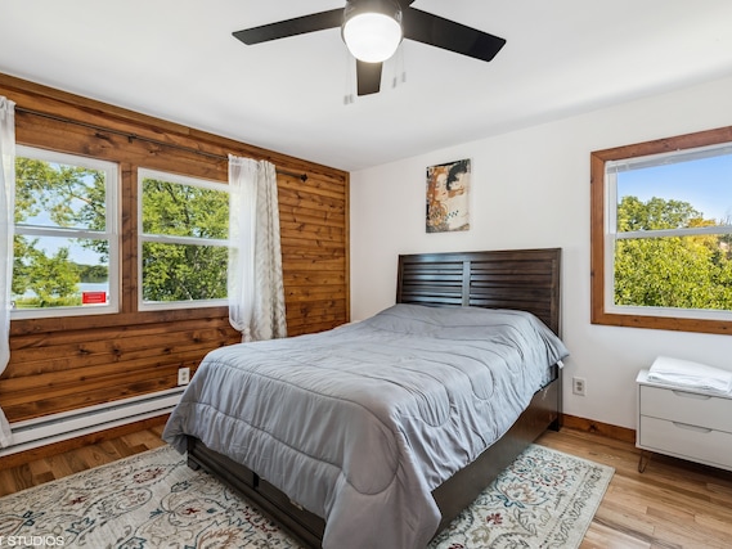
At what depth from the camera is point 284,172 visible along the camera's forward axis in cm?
385

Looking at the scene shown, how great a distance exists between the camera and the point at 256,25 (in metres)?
1.84

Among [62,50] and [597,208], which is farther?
[597,208]

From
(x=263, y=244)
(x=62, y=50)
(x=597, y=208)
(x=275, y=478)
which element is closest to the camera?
(x=275, y=478)

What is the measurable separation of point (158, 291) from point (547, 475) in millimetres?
3051

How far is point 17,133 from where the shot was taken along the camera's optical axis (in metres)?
2.42

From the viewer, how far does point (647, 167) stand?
2644 millimetres

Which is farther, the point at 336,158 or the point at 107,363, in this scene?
the point at 336,158

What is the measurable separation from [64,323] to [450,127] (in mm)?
3187

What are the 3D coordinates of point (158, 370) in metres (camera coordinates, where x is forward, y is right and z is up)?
(3.01, -1.63, -0.76)

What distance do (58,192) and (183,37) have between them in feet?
4.94

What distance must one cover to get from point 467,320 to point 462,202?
122 cm

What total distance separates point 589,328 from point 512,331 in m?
0.77

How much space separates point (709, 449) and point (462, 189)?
2.48 metres

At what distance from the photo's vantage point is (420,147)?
3615 millimetres

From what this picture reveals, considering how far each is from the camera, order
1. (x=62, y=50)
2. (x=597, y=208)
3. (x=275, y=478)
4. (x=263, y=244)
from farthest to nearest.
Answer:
1. (x=263, y=244)
2. (x=597, y=208)
3. (x=62, y=50)
4. (x=275, y=478)

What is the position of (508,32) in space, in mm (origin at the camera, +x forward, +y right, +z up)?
(1876, 716, 1210)

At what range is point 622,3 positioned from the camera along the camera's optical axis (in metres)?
1.66

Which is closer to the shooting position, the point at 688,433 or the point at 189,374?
the point at 688,433

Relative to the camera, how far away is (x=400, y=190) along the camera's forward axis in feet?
13.2

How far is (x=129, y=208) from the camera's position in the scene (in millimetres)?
2870

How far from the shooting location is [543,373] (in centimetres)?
257

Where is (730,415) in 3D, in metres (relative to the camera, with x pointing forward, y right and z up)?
(1.98, 1.95, -0.76)
